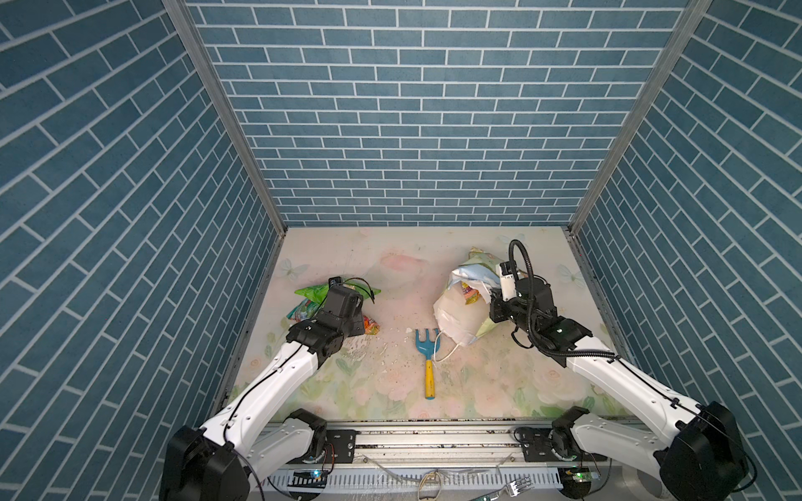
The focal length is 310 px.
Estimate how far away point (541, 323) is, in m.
0.618
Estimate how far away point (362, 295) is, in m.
0.668
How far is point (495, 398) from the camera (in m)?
0.832
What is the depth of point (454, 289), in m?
1.035
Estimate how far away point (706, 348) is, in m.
0.706
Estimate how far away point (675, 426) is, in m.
0.418
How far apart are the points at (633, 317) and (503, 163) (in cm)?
63.5
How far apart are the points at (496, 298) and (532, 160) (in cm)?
57.5
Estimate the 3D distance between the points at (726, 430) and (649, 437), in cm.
12.8
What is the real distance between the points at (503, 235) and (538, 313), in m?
0.660
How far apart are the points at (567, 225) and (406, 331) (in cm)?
83.1
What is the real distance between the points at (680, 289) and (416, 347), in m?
0.702
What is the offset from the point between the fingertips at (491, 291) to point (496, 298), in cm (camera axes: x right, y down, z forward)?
-1.3, 0.5, -10.9
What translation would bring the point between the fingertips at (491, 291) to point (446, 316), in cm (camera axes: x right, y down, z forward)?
-11.1, 9.4, 12.3
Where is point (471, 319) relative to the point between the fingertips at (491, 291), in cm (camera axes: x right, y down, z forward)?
-2.7, 10.8, 15.5
